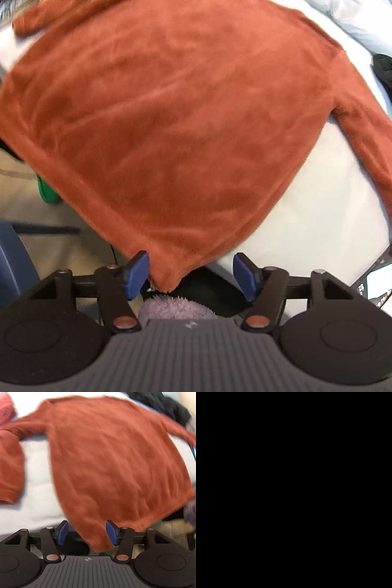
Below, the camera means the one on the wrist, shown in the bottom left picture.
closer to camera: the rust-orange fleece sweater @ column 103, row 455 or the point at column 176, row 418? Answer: the rust-orange fleece sweater @ column 103, row 455
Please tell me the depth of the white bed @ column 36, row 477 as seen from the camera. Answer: 25.5 centimeters
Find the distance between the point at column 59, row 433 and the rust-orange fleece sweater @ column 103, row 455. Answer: 13.4 centimeters
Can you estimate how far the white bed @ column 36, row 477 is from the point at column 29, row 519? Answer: 10.1 centimeters
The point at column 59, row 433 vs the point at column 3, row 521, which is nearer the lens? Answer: the point at column 3, row 521
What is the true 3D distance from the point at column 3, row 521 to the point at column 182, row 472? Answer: 53.5 centimeters
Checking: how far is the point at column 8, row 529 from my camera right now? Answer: 19.6 centimeters
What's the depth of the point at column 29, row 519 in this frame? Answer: 21.7 centimeters
